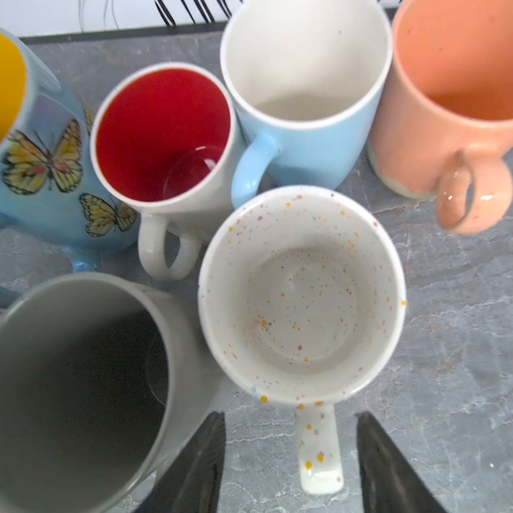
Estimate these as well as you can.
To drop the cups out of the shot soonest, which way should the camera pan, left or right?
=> Right
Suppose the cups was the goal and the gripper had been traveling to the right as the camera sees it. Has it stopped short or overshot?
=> Overshot
